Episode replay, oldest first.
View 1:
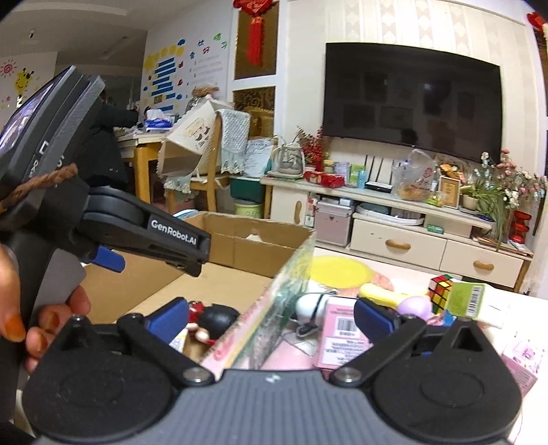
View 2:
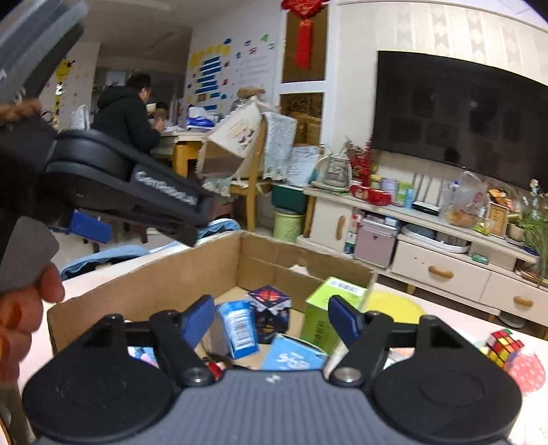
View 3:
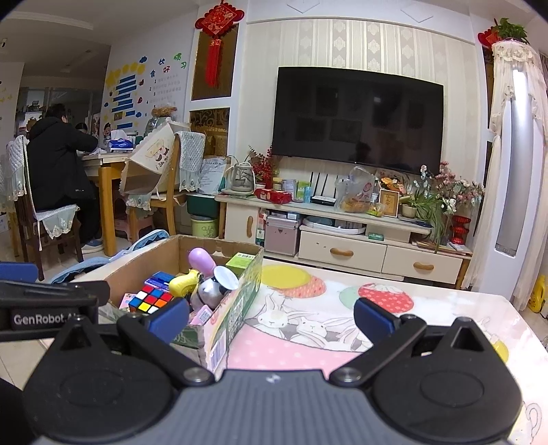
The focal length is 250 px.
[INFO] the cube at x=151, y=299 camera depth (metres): 0.36
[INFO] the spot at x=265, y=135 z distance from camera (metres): 1.70
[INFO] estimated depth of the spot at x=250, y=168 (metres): 1.65
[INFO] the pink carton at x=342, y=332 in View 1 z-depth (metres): 0.21
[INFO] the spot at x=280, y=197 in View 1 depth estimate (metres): 1.50
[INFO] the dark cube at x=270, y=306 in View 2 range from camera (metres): 0.27
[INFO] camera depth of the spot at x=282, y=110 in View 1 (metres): 1.59
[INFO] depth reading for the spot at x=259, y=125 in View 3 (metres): 1.69
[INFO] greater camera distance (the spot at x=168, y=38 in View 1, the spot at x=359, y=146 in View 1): spot at x=168, y=38 in View 1
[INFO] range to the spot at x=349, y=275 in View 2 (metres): 0.29
